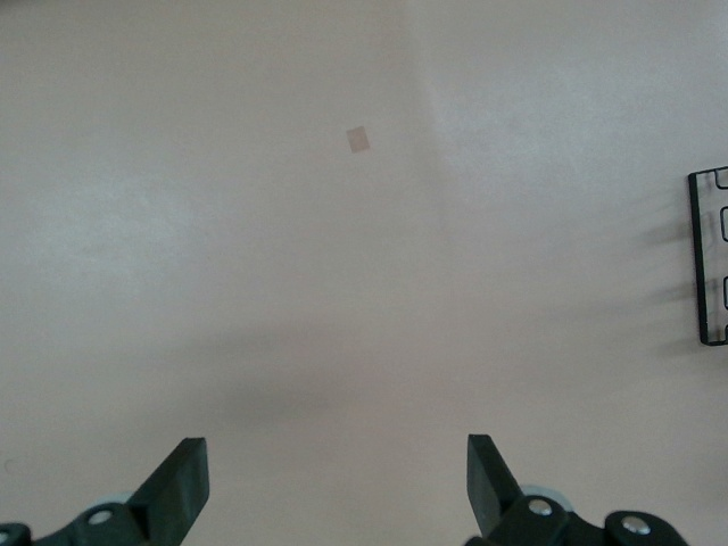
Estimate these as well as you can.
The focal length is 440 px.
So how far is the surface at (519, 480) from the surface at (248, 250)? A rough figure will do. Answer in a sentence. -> The distance is about 49 cm.
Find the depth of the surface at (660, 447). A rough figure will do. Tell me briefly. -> Somewhere near 60 cm.
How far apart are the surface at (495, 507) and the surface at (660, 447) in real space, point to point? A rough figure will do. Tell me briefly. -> Approximately 63 cm.
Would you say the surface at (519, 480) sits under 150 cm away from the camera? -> Yep.
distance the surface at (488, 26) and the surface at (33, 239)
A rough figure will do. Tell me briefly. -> About 66 cm, straight-line.
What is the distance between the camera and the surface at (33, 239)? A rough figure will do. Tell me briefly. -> Close to 60 cm.
